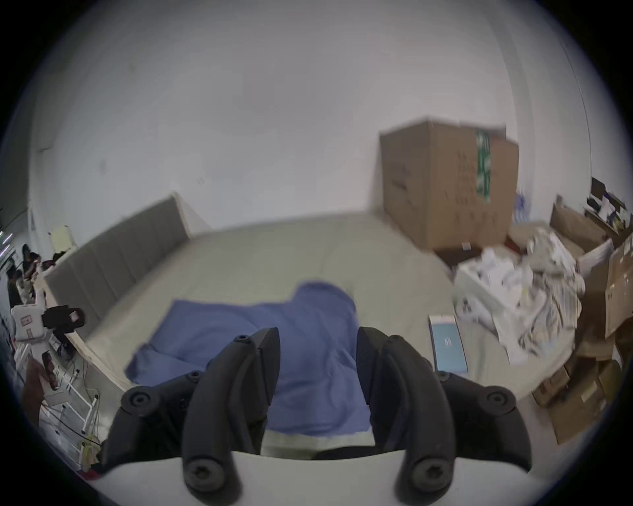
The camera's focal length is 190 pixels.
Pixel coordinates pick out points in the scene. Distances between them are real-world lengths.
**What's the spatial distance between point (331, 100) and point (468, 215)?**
0.98 m or so.

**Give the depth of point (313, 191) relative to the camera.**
About 1.17 m from the camera.

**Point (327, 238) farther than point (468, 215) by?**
Around 0.45 m deeper.

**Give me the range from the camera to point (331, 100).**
Roughly 0.89 m from the viewpoint.

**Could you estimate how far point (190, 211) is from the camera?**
Its depth is about 1.27 m.

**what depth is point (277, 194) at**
It's roughly 1.19 m from the lens.

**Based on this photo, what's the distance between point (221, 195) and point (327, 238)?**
It comes to 0.84 m.

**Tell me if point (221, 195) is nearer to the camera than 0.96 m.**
No.

